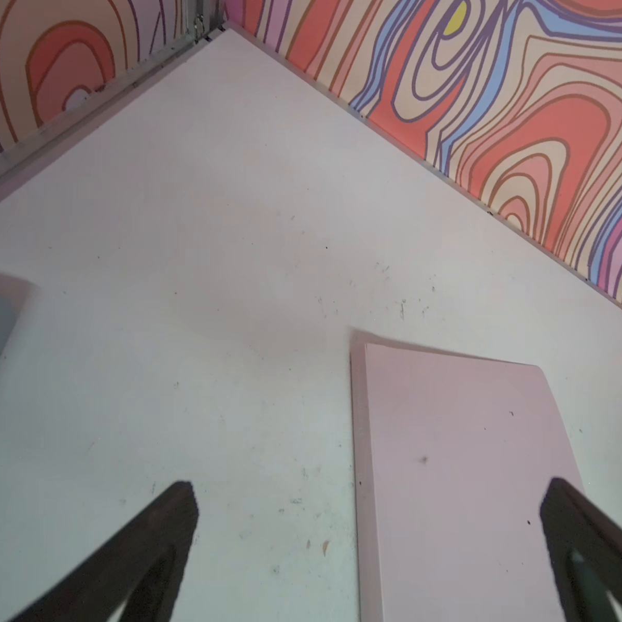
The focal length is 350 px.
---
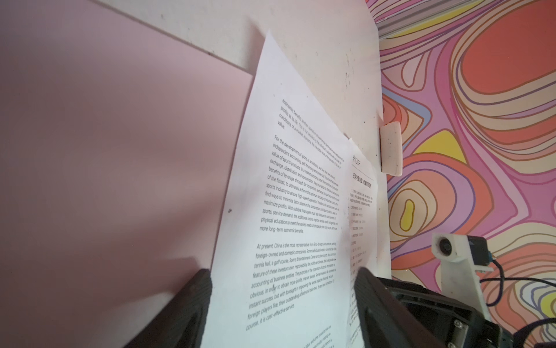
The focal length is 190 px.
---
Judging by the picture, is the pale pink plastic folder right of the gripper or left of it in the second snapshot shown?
left
